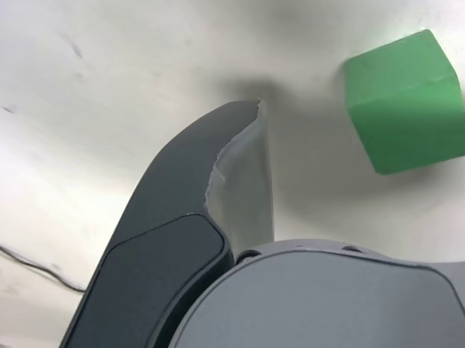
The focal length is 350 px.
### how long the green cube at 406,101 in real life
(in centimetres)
Approx. 5.4cm

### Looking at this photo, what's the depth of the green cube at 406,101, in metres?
Approx. 0.126m

